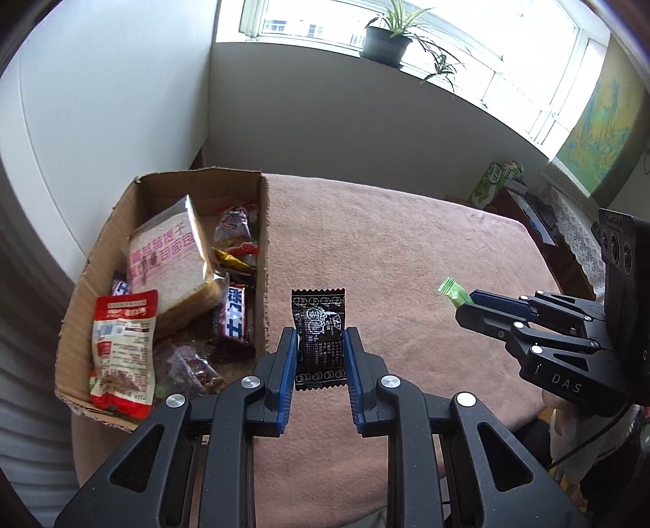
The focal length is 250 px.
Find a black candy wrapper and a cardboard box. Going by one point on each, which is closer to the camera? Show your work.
Black candy wrapper: pixel (319, 310), depth ≈ 12.6 cm
Cardboard box: pixel (213, 189), depth ≈ 26.7 cm
Compare the depths: 12.6 < 26.7
Answer: black candy wrapper
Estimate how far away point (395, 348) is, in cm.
23.6
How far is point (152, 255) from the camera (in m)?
0.18
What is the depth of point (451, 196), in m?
0.98
